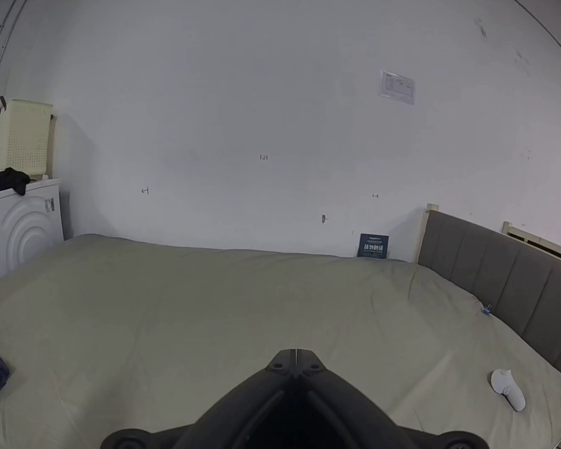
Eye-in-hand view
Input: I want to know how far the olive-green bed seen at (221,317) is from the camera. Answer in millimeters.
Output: ~604mm
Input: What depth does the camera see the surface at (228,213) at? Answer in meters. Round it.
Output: ~1.22m
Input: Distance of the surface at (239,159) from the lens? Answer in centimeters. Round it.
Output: ~117cm
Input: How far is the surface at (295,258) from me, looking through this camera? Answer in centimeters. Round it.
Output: ~111cm
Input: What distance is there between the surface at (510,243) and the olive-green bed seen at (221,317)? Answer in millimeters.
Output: ~989mm
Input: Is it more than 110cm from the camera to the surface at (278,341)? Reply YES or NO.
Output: NO
